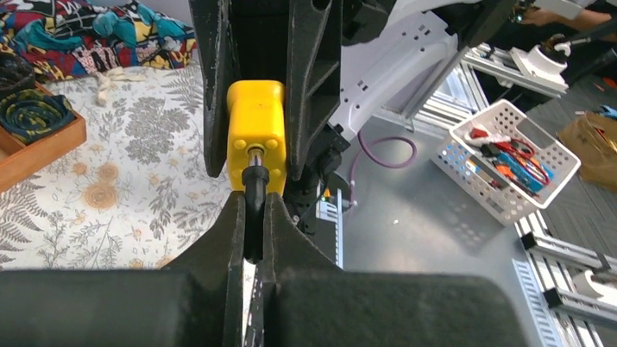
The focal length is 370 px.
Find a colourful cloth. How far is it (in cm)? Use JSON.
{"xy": [34, 114], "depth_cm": 52.3}
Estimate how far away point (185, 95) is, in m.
0.70
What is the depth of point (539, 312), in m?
0.60
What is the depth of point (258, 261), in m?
0.11
